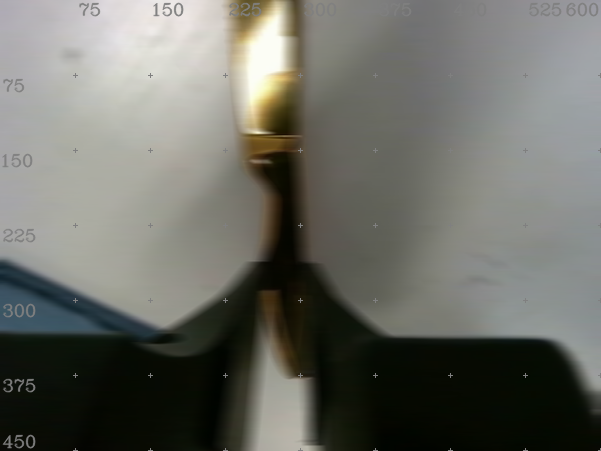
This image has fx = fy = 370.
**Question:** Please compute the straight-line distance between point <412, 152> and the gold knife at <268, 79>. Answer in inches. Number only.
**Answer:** 2.3

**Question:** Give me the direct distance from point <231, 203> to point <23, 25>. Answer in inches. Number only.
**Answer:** 3.3

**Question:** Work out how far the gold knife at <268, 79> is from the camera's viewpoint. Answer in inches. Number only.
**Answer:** 4.7

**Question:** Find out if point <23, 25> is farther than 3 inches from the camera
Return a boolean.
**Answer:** True

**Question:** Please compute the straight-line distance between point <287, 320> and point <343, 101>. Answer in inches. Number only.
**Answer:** 3.6

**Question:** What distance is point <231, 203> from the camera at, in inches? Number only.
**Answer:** 5.6

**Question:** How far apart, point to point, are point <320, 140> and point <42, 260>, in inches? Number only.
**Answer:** 4.9

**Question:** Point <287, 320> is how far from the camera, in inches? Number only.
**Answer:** 6.2

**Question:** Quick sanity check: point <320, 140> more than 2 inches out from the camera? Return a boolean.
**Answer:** True

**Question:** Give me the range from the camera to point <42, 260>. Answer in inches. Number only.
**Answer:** 6.0

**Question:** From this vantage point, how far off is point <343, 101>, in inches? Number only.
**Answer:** 4.9

